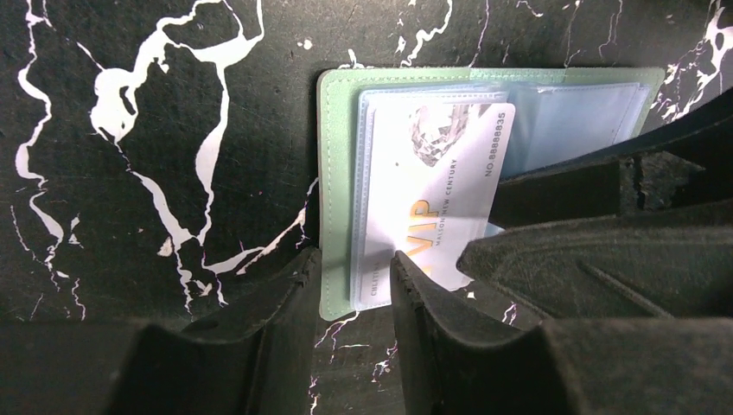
the white credit card at [441, 173] distance from lens ... 14 cm
extra camera distance the sage-green card holder at [337, 173] compared to the spot at pixel [25, 105] ... 4 cm
the spot at pixel [689, 138] to the spot at pixel [652, 49] dist ... 7 cm
